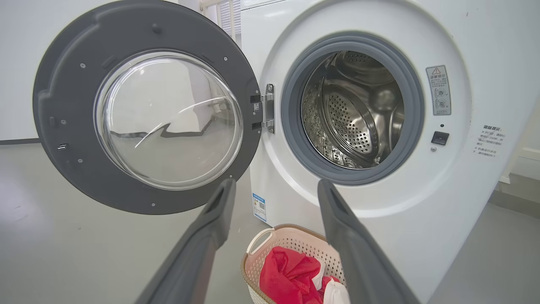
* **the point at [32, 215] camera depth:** 33.5 inches
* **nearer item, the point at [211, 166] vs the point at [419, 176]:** the point at [419, 176]
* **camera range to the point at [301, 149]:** 22.9 inches
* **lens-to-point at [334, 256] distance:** 21.3 inches
